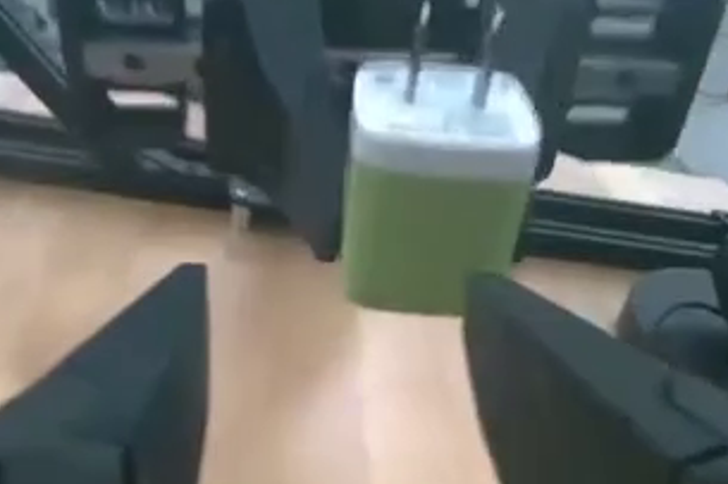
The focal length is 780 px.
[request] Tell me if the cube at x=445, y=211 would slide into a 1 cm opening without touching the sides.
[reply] no
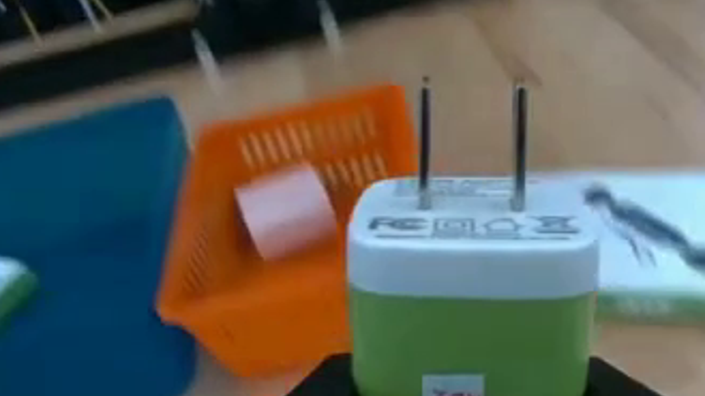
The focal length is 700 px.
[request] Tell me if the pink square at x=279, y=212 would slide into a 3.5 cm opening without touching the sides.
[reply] no
